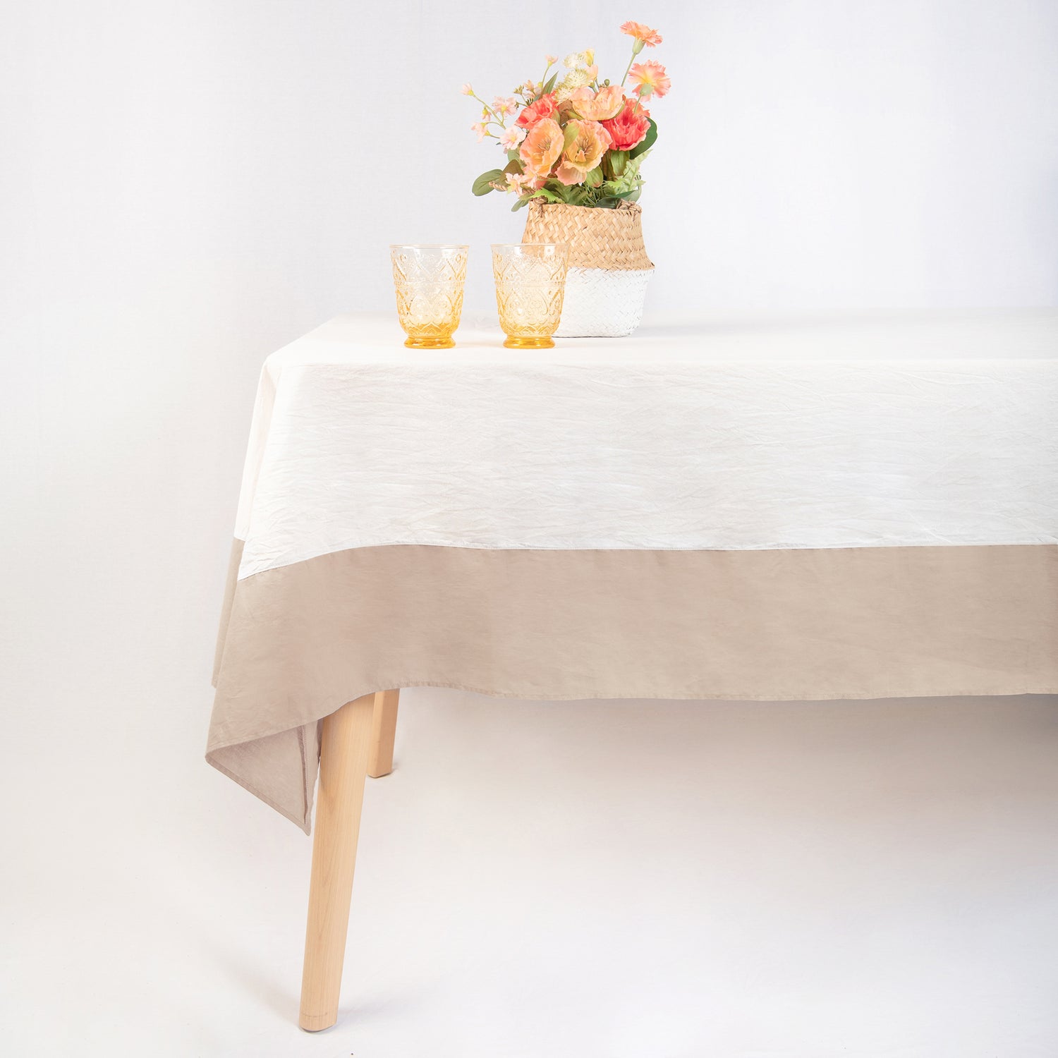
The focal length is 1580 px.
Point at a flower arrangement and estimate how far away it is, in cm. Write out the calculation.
Location: (575, 130)
Edges: (473, 190), (666, 75)
Apparent span = sqrt((666 - 473)^2 + (190 - 75)^2) = 225 px
True span ≈ 26.5 cm
Depth = focal length * true span / apparent span = 1580 * 26.5 / 225 = 186.1 cm
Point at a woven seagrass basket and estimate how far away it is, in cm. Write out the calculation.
Location: (597, 266)
Edges: (573, 205), (623, 336)
Apparent span = sqrt((623 - 573)^2 + (336 - 205)^2) = 140 px
True span ≈ 17.0 cm
Depth = focal length * true span / apparent span = 1580 * 17.0 / 140 = 191.9 cm
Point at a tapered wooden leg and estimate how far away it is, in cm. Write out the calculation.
Location: (334, 859)
Edges: (315, 1030), (350, 704)
Apparent span = sqrt((350 - 315)^2 + (1030 - 704)^2) = 328 px
True span ≈ 35.2 cm
Depth = focal length * true span / apparent span = 1580 * 35.2 / 328 = 169.6 cm
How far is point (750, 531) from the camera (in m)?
1.674
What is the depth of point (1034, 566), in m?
1.697
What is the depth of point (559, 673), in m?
1.679
